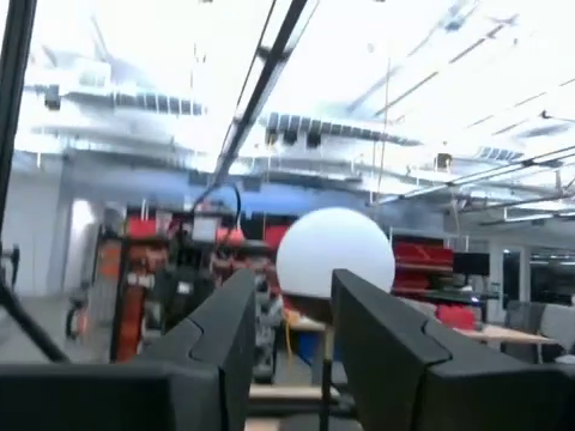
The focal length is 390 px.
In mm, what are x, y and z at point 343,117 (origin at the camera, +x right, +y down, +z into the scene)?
(553, -995, 3992)

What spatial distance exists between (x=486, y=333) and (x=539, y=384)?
9.958 feet

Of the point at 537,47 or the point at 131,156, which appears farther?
the point at 131,156

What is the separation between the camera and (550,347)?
110.51 inches

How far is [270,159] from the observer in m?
4.73

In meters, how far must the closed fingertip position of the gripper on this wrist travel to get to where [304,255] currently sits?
0.51

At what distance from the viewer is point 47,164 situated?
4.22 metres

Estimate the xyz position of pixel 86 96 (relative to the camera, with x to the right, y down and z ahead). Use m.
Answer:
(-1.907, -1.133, 3.482)

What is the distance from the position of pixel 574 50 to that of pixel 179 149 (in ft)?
12.40

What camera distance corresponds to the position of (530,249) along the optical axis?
202.77 inches

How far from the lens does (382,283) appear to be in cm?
60.6

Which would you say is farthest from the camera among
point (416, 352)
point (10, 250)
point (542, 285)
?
point (542, 285)

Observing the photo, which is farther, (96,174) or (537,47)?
(96,174)

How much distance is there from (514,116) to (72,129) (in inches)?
181.39

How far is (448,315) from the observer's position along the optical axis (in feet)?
9.18

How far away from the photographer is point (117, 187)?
436.1 cm

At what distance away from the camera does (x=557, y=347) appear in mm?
2798

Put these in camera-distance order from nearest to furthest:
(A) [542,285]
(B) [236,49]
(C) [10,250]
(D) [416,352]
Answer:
1. (D) [416,352]
2. (B) [236,49]
3. (C) [10,250]
4. (A) [542,285]

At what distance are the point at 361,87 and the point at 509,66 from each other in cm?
118.2

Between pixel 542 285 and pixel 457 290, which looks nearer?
pixel 457 290

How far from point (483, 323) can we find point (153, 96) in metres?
3.31

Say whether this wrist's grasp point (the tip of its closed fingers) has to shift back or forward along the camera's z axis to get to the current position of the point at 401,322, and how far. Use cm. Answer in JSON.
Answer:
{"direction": "back", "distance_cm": 3.6}

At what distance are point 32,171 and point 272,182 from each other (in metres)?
2.81

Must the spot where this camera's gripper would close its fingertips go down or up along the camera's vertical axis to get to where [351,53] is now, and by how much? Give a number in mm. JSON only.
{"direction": "up", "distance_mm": 1320}

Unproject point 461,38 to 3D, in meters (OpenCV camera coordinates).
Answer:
(1.294, -1.325, 2.995)

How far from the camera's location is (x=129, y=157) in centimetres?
440.3

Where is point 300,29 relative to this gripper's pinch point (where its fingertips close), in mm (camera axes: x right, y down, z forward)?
(52, -861, 1638)
